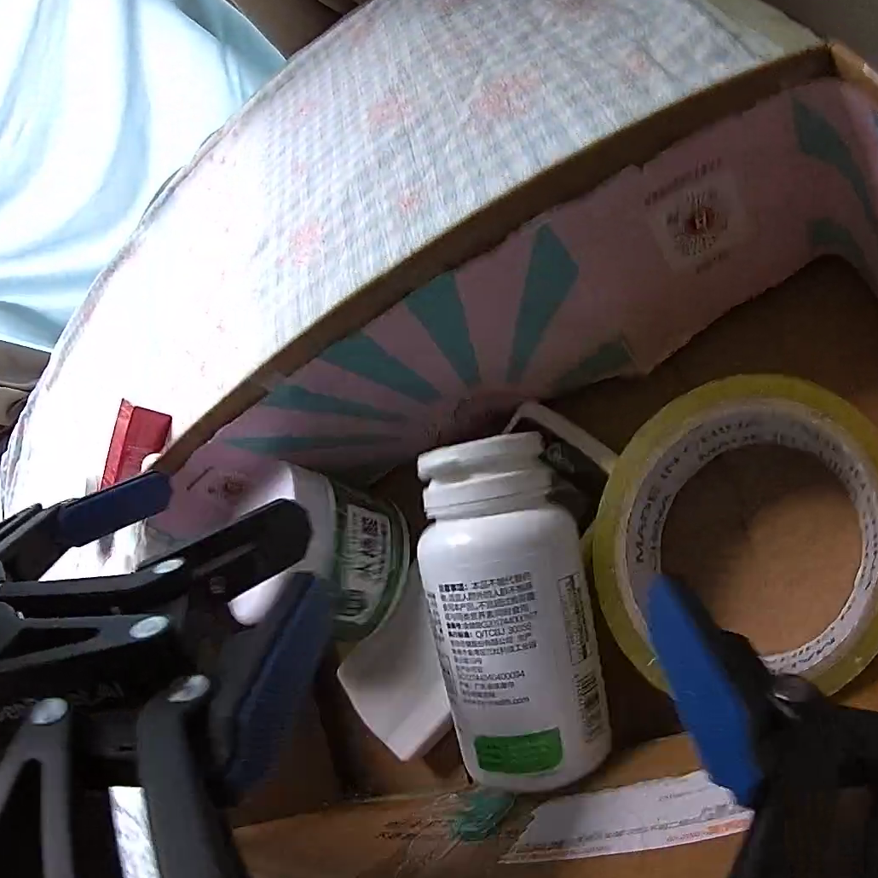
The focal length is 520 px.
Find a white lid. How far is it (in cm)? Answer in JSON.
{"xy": [499, 466], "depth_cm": 15.0}
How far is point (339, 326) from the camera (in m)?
0.15
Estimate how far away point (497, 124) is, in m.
0.28
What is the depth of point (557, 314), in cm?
16.1
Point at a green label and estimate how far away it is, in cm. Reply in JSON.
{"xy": [537, 751], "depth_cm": 13.2}
